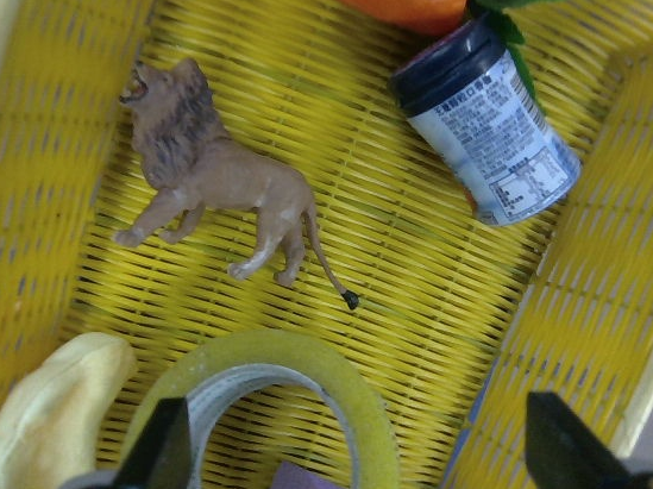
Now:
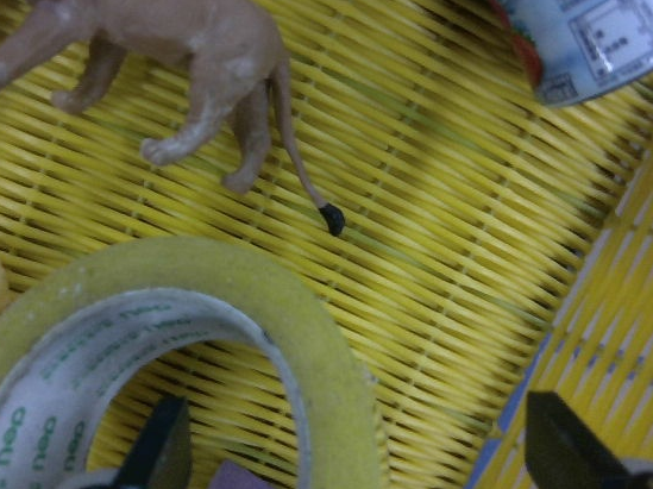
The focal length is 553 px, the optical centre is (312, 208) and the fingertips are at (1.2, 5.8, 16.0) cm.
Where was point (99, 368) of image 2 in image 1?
[208, 411]
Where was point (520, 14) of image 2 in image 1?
[460, 175]
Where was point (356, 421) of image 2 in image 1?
[382, 438]
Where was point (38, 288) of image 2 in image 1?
[174, 367]
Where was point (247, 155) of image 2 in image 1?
[290, 260]
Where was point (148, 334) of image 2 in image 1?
[238, 387]
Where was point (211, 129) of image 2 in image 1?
[270, 252]
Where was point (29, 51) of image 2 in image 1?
[157, 220]
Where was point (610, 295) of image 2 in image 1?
[535, 329]
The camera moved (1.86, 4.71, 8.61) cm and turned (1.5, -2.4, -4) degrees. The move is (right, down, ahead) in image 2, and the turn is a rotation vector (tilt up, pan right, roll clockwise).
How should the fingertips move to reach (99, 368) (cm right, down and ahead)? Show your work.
Match in image 1: (208, 411)
Lens distortion: small
With the camera's turn undone = (208, 411) rotated by (-1.5, 2.4, 4) degrees = (216, 419)
Disparity in x = 216 - 99 = 117 px
Pixels from centre = 216 - 312 = -96 px
Depth = (focal length × move right - pixels from centre × move ahead) / disparity = (553 × 1.86 - (-96) × 8.61) / 117 = (1028.58 - (-826.56)) / 117 = 1855.14 / 117 = 15.9 cm
Right of the camera = (x - centre x) × depth / focal length = (99 - 312) × 15.9 / 553 = -6.1 cm
Down from the camera = (y - centre y) × depth / focal length = (368 - 208) × 15.9 / 553 = 4.6 cm
From the fingertips = (right, down, depth) - fingertips = (-6.1, 4.6, 15.9) - (1.2, 5.8, 16.0) = (-7.3, -1.2, -0.1) cm
Between the fingers? no
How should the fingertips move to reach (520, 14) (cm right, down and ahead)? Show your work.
Match in image 1: (460, 175)
Lens distortion: small
With the camera's turn undone = (460, 175) rotated by (-1.5, 2.4, 4) degrees = (486, 201)
Disparity in y = 201 - 14 = 187 px
Pixels from centre = 201 - 208 = -7 px
Depth = (focal length × move down - pixels from centre × move ahead) / disparity = (553 × 4.71 - (-7) × 8.61) / 187 = (2604.63 - (-60.27)) / 187 = 2664.9 / 187 = 14.3 cm
Right of the camera = (x - centre x) × depth / focal length = (520 - 312) × 14.3 / 553 = 5.4 cm
Down from the camera = (y - centre y) × depth / focal length = (14 - 208) × 14.3 / 553 = -5.0 cm
From the fingertips = (right, down, depth) - fingertips = (5.4, -5.0, 14.3) - (1.2, 5.8, 16.0) = (4.2, -10.8, -1.7) cm
Between the fingers? no
